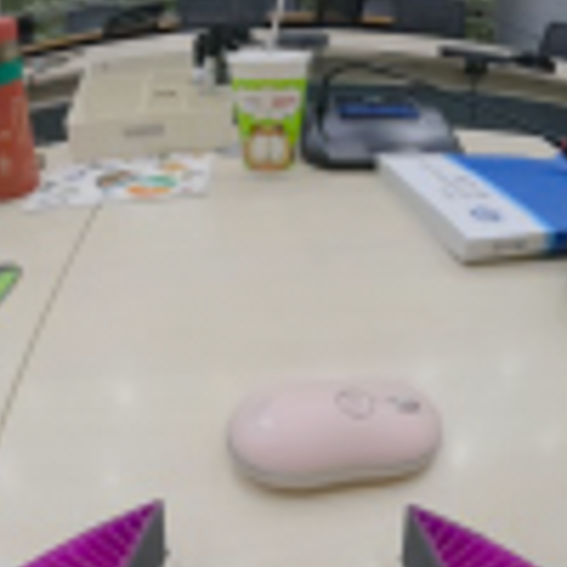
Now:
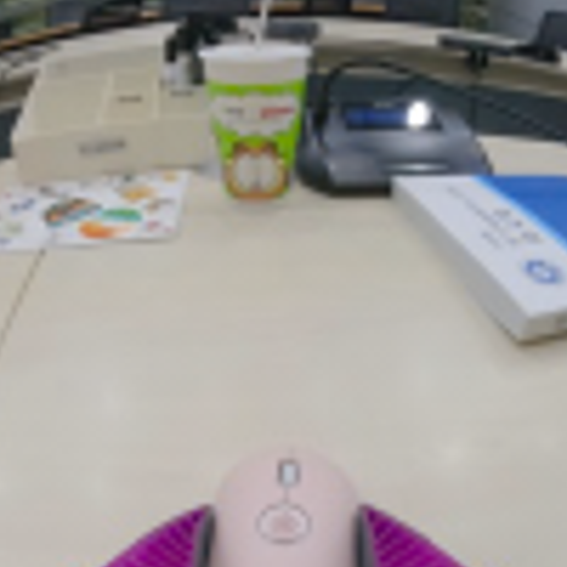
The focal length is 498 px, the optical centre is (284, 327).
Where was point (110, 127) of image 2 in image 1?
[150, 115]
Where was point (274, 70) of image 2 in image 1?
[285, 70]
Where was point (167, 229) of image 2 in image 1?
[198, 191]
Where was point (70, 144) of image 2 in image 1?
[117, 128]
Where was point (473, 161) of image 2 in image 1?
[446, 145]
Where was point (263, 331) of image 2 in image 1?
[271, 252]
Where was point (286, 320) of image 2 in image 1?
[288, 246]
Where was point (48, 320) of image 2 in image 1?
[108, 247]
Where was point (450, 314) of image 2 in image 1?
[413, 246]
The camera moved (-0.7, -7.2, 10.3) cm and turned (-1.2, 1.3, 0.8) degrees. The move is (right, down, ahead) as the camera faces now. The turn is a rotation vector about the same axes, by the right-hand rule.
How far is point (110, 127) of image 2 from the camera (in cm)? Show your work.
Match in image 1: (150, 115)
Lens distortion: too large to triangulate
Depth by eye ≈ 45.5 cm
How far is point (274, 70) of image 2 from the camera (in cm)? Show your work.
Match in image 1: (285, 70)
Lens distortion: too large to triangulate
Depth by eye ≈ 33.6 cm
